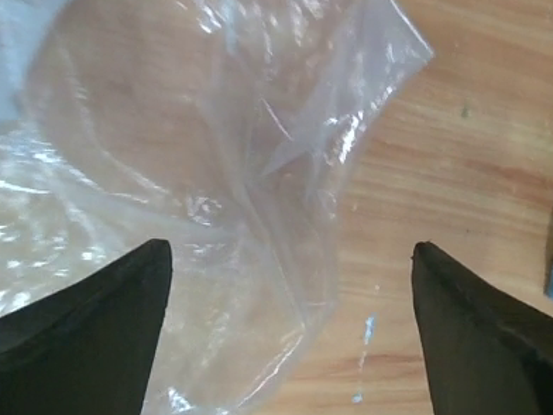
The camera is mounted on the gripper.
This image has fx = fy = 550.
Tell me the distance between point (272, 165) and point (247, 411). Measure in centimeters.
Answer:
approximately 11 cm
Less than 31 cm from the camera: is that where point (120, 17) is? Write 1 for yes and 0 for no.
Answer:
1
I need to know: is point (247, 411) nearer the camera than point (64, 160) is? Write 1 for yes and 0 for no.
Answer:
0
